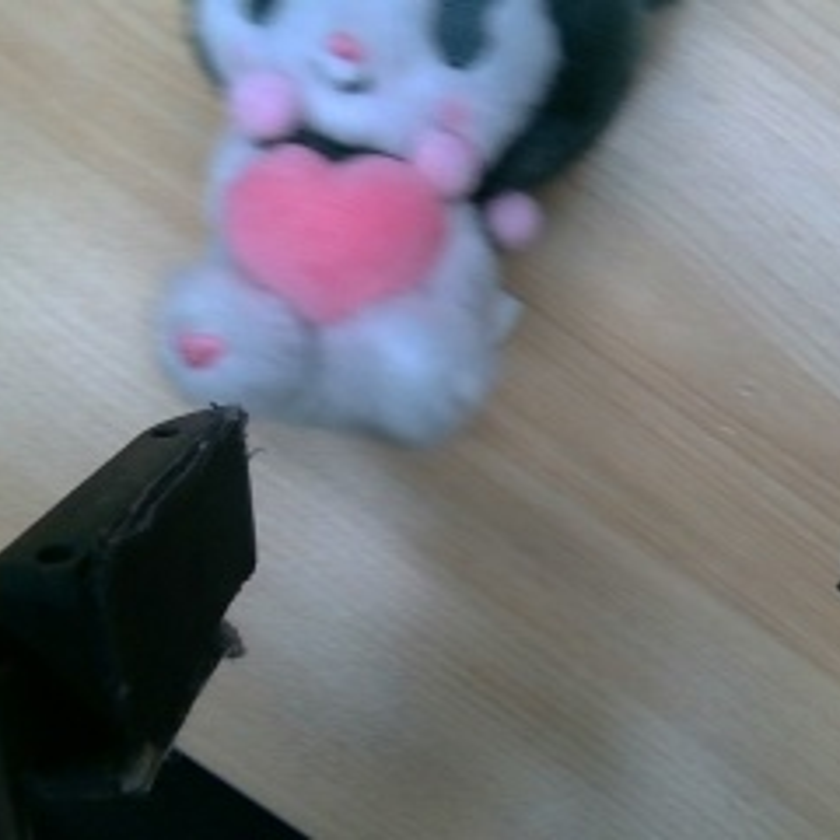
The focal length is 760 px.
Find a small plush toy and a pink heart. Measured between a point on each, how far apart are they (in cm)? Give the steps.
Small plush toy: pixel (418, 106), depth ≈ 11.0 cm
Pink heart: pixel (334, 225), depth ≈ 10.8 cm
Difference in the image plane ≈ 2.1 cm
Depth difference = 11.0 - 10.8 = 0.2 cm
Total distance = √(difference in the image plane² + depth difference²) = √(2.1² + 0.2²) = 2.1 cm
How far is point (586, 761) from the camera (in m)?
0.161
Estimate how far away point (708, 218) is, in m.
0.153
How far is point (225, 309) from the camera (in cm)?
11.0
